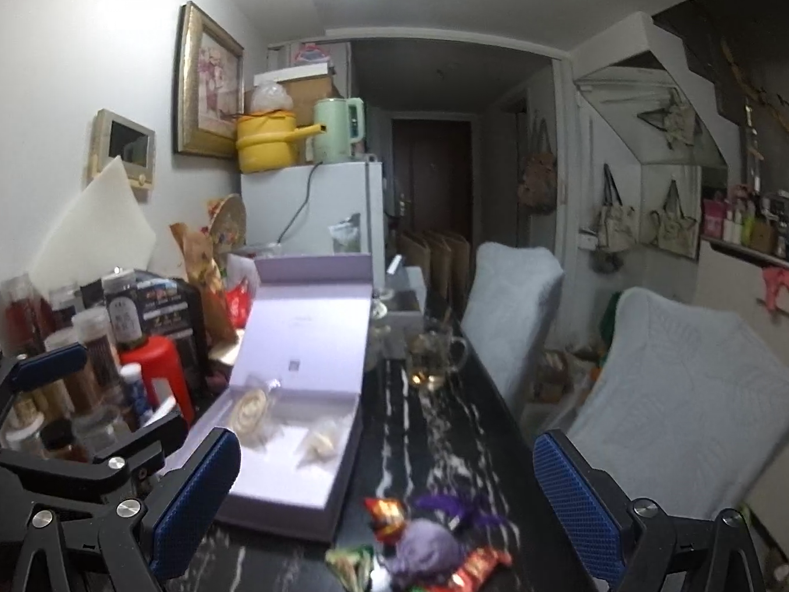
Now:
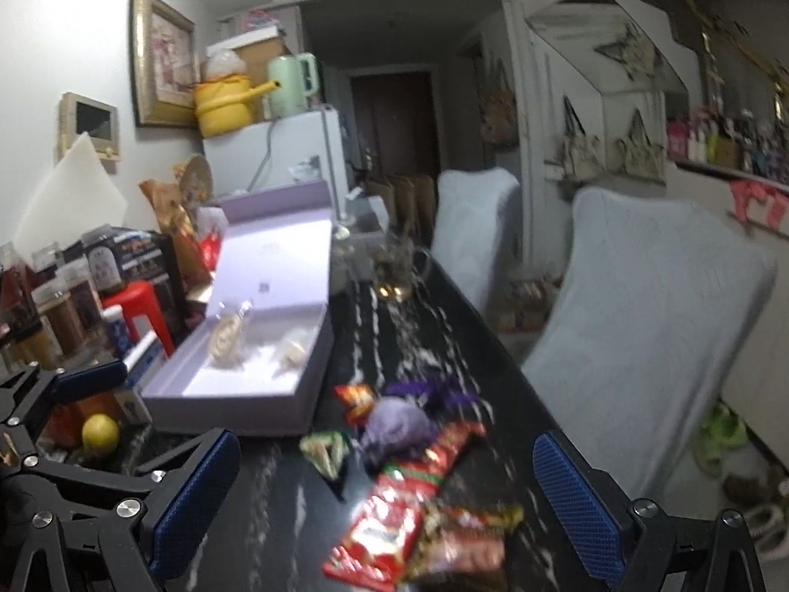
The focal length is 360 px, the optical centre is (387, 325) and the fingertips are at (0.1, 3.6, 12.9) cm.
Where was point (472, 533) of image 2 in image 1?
out of view
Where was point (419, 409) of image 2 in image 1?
[449, 534]
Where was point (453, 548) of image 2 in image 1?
out of view
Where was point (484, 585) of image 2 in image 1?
out of view
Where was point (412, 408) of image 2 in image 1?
[443, 533]
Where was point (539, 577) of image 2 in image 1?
out of view
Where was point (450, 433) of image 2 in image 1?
[477, 560]
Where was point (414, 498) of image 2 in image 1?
out of view
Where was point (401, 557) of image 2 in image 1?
out of view
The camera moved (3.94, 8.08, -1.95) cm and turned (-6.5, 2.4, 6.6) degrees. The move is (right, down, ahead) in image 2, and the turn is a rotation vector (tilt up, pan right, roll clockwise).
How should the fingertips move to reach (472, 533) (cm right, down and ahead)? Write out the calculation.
Same point in image 1: out of view, so can't triangulate
Estimated depth: about 22.0 cm
Right of the camera: about 6.0 cm
Down from the camera: about 14.8 cm
From the fingertips = (right, down, depth) - fingertips = (6.0, 14.8, 22.0) - (0.1, 3.6, 12.9) = (5.9, 11.2, 9.1) cm
If I closed now, would that point be between the fingertips? no
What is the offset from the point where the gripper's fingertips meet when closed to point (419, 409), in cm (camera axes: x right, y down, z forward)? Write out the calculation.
Same point in image 1: (449, 534)
Lens distortion: too large to triangulate
Estimated depth: about 36.2 cm
Right of the camera: about 3.3 cm
Down from the camera: about 8.7 cm
From the fingertips = (right, down, depth) - fingertips = (3.3, 8.7, 36.2) - (0.1, 3.6, 12.9) = (3.2, 5.1, 23.3) cm
If I closed now, would that point be between the fingertips? no
